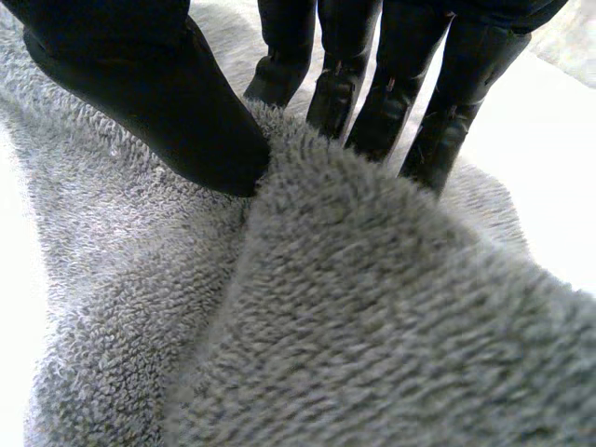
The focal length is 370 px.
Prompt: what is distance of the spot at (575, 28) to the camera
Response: 0.586 m

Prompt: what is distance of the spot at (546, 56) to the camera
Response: 0.624 m

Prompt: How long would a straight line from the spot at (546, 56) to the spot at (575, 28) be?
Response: 0.051 m

